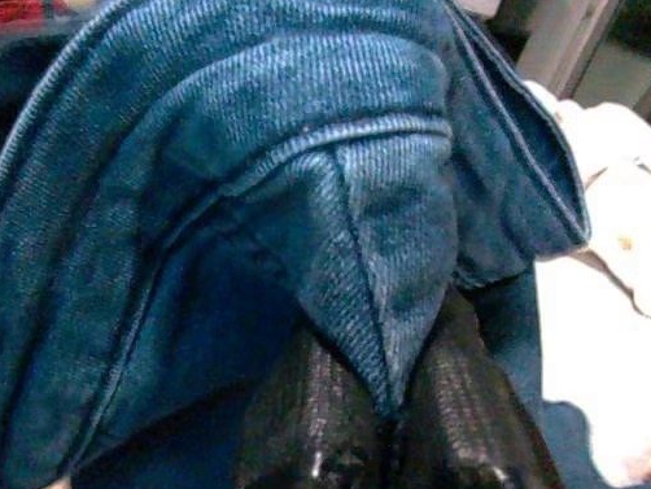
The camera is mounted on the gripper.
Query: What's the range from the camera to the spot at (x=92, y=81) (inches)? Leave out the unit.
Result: 3.0
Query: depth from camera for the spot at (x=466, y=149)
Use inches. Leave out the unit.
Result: 4.3
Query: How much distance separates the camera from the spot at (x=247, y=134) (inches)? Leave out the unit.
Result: 3.0
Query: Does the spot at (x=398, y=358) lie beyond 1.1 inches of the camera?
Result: Yes
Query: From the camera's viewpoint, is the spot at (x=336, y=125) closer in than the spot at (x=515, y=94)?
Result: Yes
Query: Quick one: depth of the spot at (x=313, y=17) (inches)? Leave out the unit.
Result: 3.0
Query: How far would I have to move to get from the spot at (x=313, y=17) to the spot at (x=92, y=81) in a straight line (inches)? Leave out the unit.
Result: 1.3
